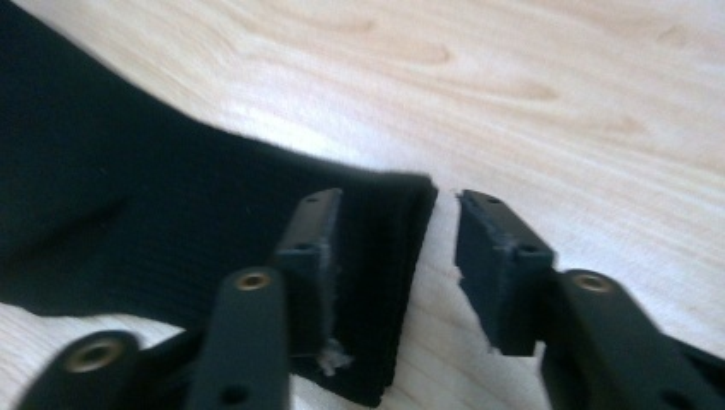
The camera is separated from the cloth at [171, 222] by 12.2cm.
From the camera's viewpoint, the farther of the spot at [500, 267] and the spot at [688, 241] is the spot at [688, 241].
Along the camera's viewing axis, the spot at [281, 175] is 13.3cm out.
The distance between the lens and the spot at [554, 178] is 14.7cm.
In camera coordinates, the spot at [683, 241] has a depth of 13.5cm.
